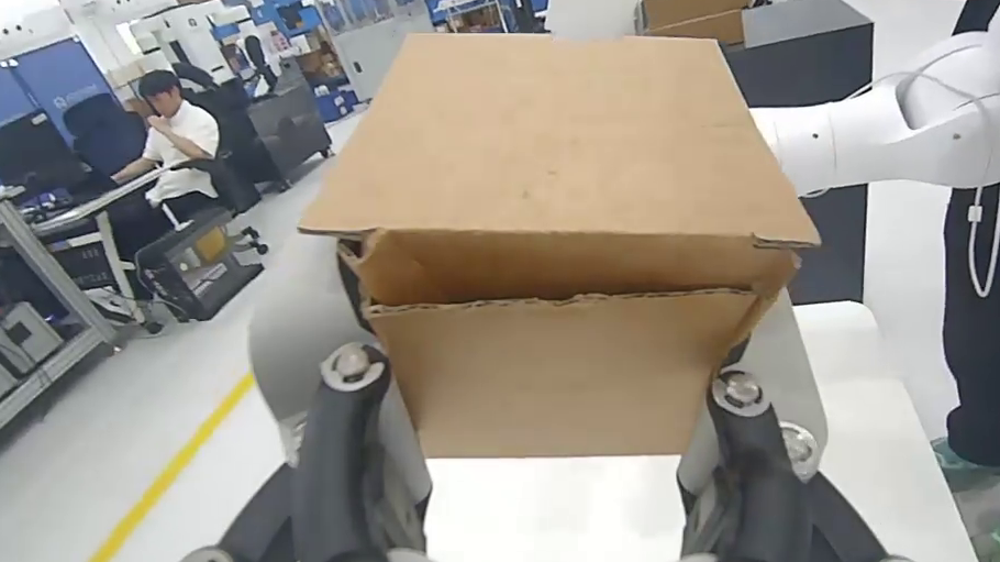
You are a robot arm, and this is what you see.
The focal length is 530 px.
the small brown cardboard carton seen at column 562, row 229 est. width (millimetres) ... 75
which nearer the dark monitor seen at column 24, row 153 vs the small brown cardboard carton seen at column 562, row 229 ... small brown cardboard carton
